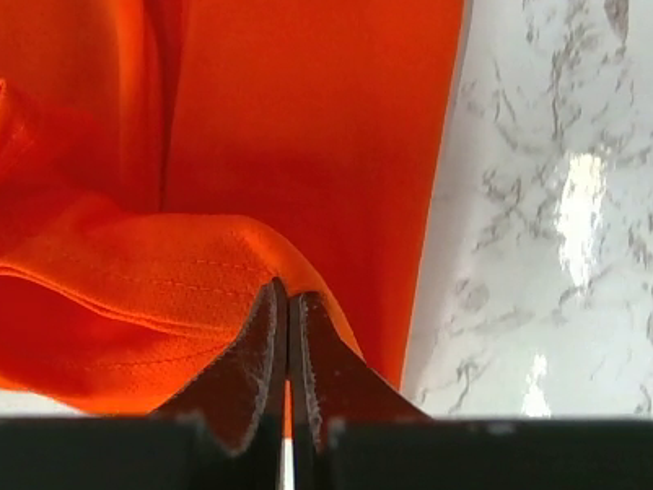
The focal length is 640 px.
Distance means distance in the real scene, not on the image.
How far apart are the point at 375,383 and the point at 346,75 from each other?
14.8 centimetres

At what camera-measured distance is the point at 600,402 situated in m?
0.24

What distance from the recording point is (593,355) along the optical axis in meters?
0.23

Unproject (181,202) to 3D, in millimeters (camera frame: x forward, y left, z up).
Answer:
(242, 56, 16)

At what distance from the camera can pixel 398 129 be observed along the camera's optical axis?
0.22 meters

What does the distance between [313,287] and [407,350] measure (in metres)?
0.11

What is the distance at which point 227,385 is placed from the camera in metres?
0.09

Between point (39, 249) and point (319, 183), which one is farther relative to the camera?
point (319, 183)

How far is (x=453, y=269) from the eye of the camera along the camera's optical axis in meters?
0.24

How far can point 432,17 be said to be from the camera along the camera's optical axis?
0.21m

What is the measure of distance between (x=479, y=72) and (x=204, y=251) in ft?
0.38

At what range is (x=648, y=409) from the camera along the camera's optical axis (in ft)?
0.77

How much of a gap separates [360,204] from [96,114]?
0.351 ft

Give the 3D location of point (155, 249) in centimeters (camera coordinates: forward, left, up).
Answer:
(16.0, 4.3, -0.1)

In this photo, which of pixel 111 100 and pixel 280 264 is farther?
pixel 111 100

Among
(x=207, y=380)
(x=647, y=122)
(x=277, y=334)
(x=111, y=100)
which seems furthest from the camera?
(x=111, y=100)

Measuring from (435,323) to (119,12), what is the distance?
0.16m

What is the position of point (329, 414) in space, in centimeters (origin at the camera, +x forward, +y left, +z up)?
(7.9, 0.0, -2.1)

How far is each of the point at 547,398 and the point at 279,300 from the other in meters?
0.15

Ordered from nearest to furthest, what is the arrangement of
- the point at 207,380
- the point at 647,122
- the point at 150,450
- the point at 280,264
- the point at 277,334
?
the point at 150,450
the point at 207,380
the point at 277,334
the point at 280,264
the point at 647,122

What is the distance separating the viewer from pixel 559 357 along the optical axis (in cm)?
23.7

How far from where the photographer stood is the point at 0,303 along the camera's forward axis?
0.565 ft

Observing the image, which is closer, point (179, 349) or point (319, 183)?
point (179, 349)
